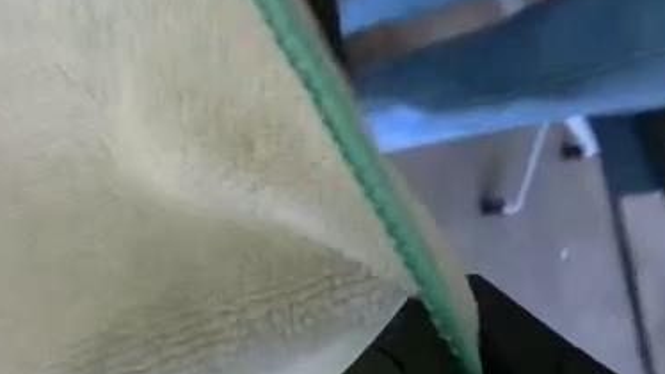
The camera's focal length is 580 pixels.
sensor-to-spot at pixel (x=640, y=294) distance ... 6 ft.
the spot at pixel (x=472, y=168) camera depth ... 4 ft.
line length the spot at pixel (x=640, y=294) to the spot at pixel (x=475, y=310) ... 6 ft.
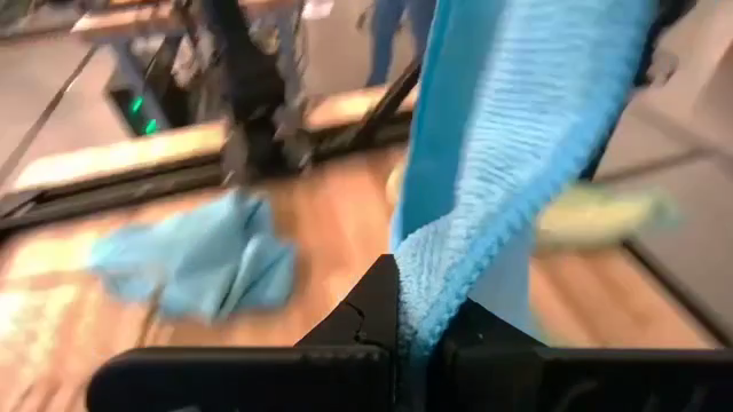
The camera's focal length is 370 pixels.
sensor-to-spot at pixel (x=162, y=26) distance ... 4 ft.
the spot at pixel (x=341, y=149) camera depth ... 2 ft.
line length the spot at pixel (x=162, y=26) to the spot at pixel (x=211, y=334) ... 4 ft.
